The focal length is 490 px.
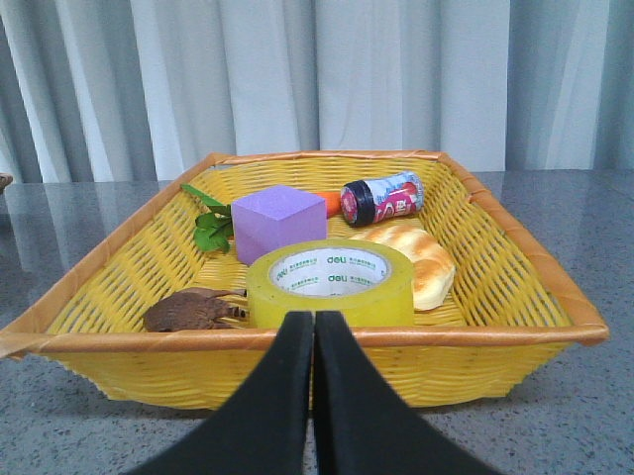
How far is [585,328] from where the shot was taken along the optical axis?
0.725ft

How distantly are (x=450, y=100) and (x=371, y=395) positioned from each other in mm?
659

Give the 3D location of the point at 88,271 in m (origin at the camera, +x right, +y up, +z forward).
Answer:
(-0.137, -0.028, 0.299)

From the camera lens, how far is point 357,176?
575mm

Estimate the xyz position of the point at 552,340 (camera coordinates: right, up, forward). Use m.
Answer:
(0.106, -0.051, 0.218)

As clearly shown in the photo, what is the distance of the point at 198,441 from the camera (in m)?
0.06

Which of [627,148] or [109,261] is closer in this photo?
[109,261]

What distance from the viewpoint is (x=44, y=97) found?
28.80 inches

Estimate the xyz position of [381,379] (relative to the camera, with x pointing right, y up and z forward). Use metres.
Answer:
(0.012, -0.026, 0.083)

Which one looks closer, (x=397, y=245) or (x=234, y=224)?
(x=397, y=245)

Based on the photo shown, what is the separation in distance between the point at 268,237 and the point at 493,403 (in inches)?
8.23

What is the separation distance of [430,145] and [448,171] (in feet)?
0.73

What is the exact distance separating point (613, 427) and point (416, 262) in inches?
6.25

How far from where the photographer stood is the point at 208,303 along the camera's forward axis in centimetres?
32.0

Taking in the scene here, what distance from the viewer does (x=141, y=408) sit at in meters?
0.28

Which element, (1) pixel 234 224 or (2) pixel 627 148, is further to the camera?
(2) pixel 627 148

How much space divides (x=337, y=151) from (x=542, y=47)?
1.044ft

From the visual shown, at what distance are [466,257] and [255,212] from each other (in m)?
0.17

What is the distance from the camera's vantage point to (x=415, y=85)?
682mm

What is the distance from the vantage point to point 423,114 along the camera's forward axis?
704 mm

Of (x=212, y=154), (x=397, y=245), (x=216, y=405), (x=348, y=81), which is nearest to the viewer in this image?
(x=216, y=405)

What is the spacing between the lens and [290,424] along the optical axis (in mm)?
68

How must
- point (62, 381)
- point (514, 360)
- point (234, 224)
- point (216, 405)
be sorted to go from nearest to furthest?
point (514, 360) → point (216, 405) → point (62, 381) → point (234, 224)
